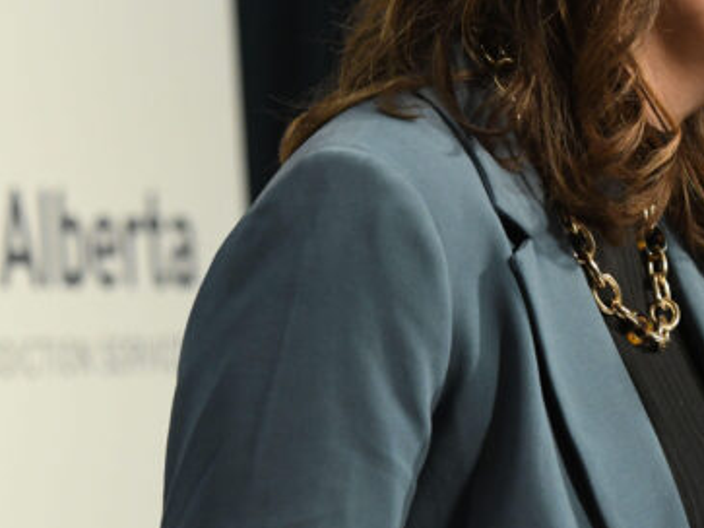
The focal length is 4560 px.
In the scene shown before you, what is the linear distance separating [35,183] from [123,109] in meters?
0.36

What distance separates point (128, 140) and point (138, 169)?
40 millimetres

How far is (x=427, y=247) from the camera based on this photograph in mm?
2860

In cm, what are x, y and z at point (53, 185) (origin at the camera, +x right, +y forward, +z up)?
(-37, 565, 10)

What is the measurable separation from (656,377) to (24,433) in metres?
2.27

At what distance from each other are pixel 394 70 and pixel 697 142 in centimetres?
56

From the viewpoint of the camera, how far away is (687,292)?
3522mm

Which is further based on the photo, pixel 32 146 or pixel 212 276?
pixel 32 146

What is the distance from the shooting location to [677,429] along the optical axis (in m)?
3.25

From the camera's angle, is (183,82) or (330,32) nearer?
(183,82)

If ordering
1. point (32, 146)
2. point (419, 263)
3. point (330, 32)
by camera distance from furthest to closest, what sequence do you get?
point (330, 32)
point (32, 146)
point (419, 263)

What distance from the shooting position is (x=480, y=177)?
3.05 meters

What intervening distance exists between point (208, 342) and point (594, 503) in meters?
0.28

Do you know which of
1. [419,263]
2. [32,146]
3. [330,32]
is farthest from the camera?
[330,32]

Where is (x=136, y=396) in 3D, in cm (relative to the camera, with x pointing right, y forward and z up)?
(-27, 583, -17)

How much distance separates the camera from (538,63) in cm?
316

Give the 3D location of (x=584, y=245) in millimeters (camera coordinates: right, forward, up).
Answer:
(163, 3185, 13)

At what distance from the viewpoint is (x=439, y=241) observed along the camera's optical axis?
288 centimetres

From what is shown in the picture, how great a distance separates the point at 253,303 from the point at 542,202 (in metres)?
0.37

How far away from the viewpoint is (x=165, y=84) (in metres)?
6.08

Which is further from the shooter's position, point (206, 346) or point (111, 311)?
point (111, 311)

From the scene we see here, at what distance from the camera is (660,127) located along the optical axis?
3.23 m

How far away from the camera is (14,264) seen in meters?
5.49
